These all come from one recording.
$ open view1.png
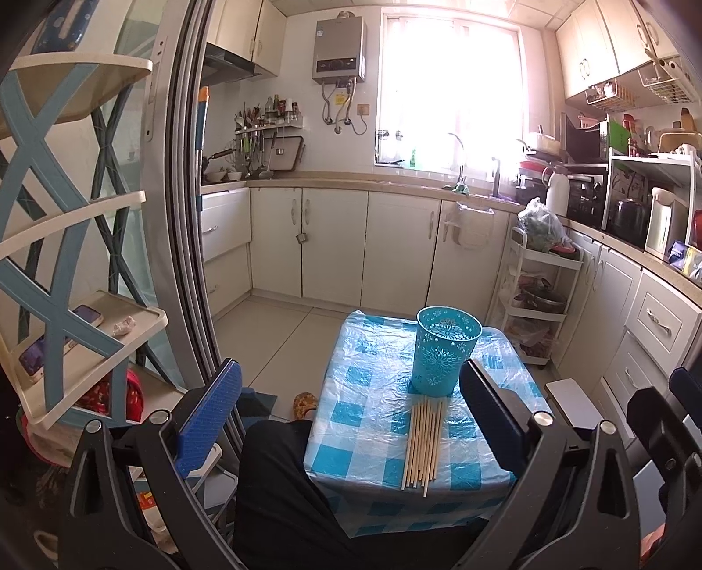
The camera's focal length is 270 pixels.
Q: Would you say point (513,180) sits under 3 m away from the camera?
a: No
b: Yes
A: b
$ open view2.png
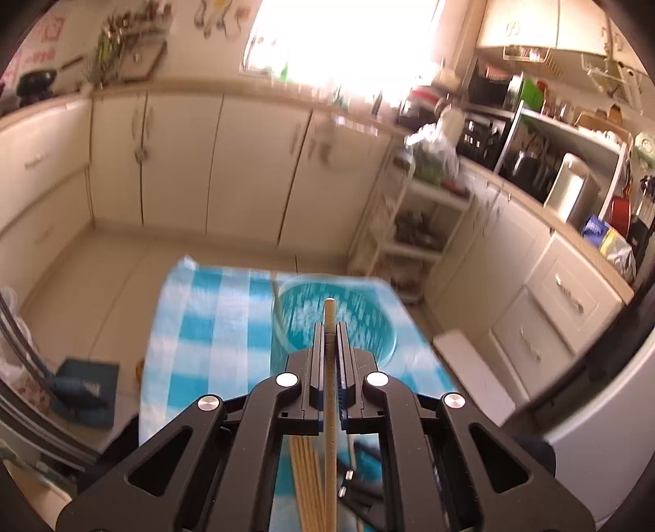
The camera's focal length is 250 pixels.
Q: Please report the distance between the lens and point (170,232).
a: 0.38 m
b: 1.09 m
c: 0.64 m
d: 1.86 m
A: b
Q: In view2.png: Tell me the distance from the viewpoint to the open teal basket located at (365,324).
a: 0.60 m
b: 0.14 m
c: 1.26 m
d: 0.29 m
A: d
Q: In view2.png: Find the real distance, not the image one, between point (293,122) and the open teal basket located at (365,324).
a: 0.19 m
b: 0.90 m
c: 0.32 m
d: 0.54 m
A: b
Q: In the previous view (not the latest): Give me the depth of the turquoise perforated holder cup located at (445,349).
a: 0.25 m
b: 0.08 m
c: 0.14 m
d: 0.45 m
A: d
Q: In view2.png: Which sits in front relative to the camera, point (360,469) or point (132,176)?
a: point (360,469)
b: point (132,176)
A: a
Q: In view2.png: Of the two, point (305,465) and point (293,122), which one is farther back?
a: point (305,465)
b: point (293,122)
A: b
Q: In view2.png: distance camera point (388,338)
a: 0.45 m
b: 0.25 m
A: b
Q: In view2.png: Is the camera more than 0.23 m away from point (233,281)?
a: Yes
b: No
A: a
